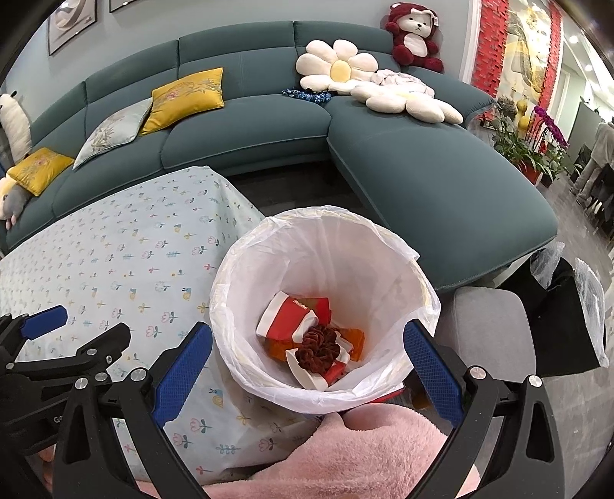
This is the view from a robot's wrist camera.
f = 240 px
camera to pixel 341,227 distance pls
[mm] ~342 mm.
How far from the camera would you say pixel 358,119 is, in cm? ~75.8 cm.
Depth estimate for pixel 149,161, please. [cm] ~72.9 cm.
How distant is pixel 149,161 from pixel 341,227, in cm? ~84.7 cm.
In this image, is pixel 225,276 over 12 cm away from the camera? Yes.
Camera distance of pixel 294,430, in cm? ~22.6 cm.
